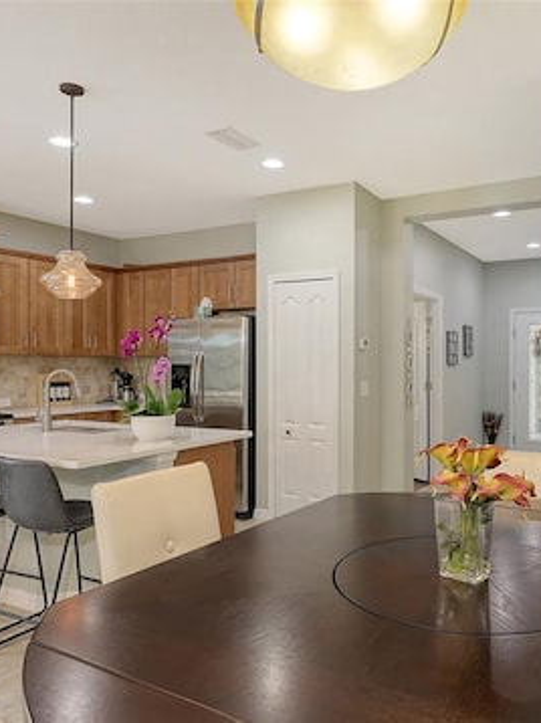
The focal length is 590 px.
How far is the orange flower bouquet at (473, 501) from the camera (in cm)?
128.0
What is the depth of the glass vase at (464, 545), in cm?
128.0
